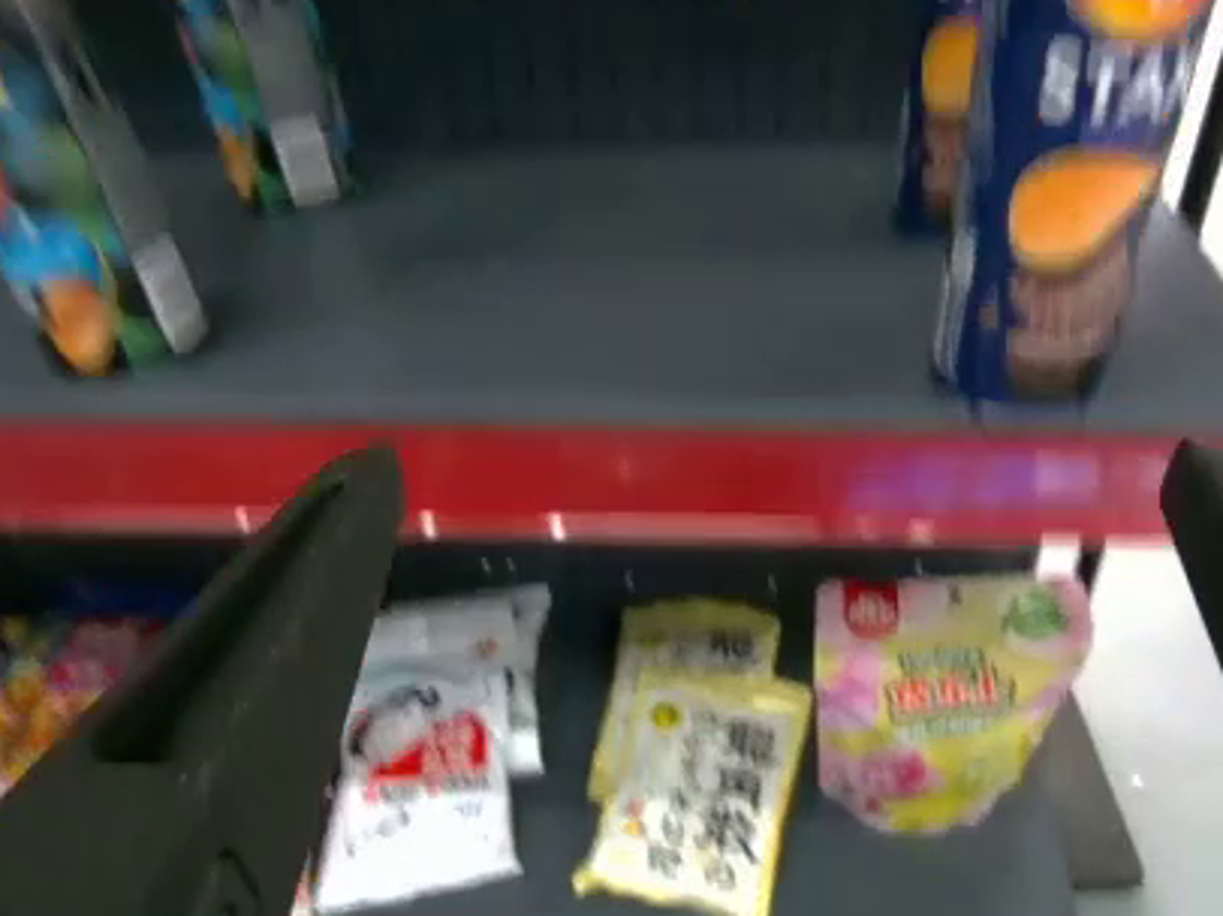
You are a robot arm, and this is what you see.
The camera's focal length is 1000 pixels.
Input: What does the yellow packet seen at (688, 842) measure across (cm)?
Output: roughly 12.2 cm
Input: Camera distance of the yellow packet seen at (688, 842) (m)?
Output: It's about 0.678 m away.
